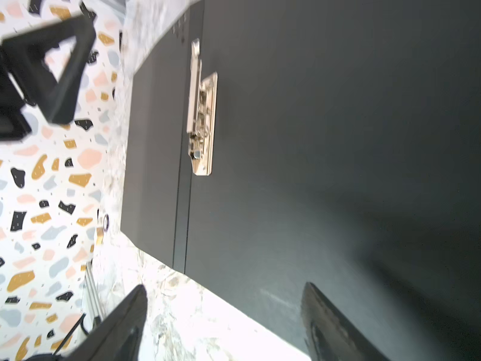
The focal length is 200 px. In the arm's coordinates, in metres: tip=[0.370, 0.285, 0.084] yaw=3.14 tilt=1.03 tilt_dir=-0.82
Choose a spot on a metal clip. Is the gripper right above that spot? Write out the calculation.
Metal clip: at (203, 88)
Where the gripper would land: (290, 273)
Error right in the image ≈ -0.084 m
Error up in the image ≈ 0.167 m
Image right, in the arm's axes = (cos(yaw), sin(yaw)) = (cos(3.14), sin(3.14)) = (-1.000, 0.002)
Image up, in the arm's axes = (-sin(yaw), cos(yaw)) = (-0.002, -1.000)
Move = error right · image right + error up · image up = -0.084 · (-1.000, 0.002) + 0.167 · (-0.002, -1.000) = (0.084, -0.167) m
Goal = tip + move = (0.370, 0.285) + (0.084, -0.167) = (0.454, 0.118) m
Length of the move = √(0.084² + (-0.167)²) = 0.187 m
Lined up (within 0.02 m)? 0.187 ≥ 0.02, so no
